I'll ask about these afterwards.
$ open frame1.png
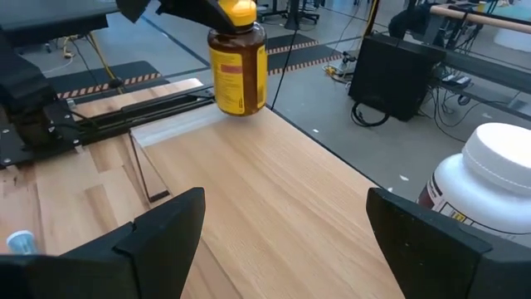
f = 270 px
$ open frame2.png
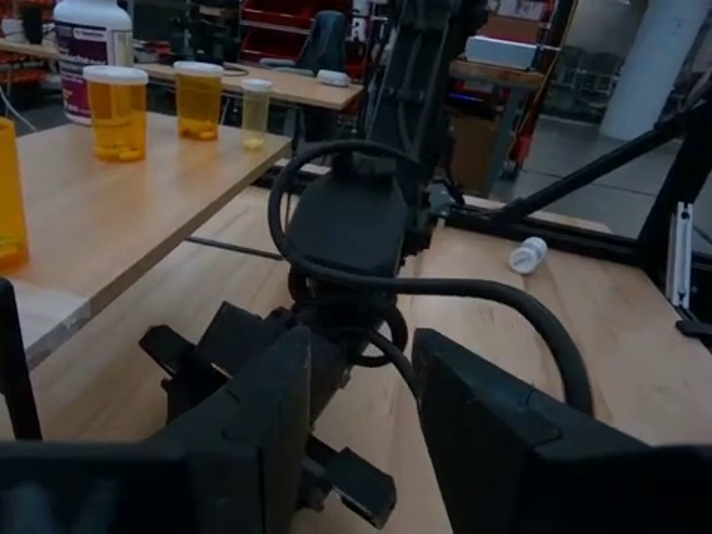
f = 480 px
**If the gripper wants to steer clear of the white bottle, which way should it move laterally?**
right

